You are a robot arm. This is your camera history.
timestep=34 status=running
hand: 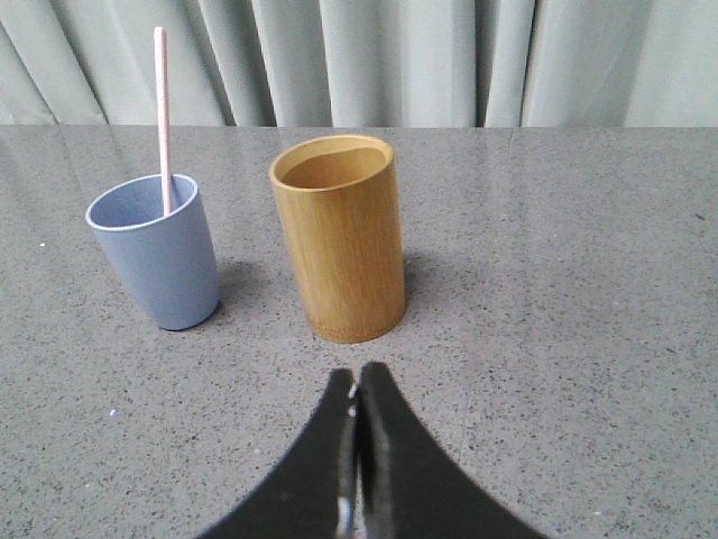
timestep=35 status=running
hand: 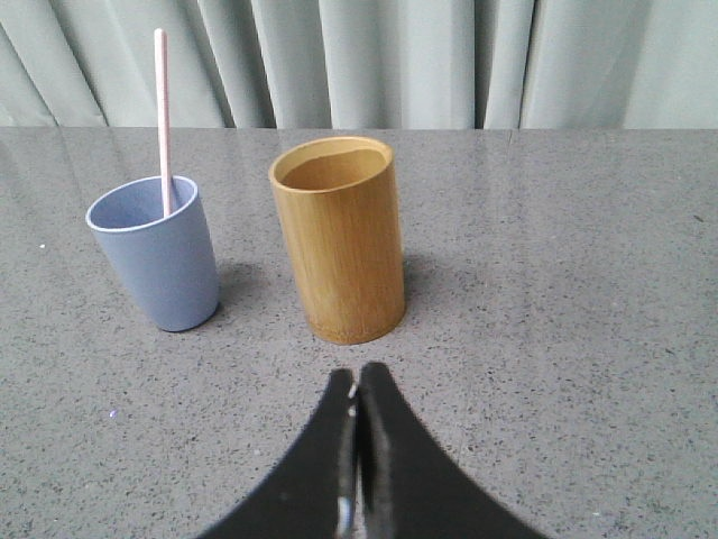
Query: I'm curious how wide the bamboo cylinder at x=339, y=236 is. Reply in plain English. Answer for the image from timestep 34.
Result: The bamboo cylinder at x=339, y=236 is approximately 7.7 cm in width.
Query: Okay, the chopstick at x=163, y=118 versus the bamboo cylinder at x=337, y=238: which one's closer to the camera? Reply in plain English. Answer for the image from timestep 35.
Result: Of the chopstick at x=163, y=118 and the bamboo cylinder at x=337, y=238, the shallower in depth is the bamboo cylinder.
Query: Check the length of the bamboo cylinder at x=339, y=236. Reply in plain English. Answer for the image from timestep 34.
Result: In real life, the bamboo cylinder at x=339, y=236 is about 14.8 cm long.
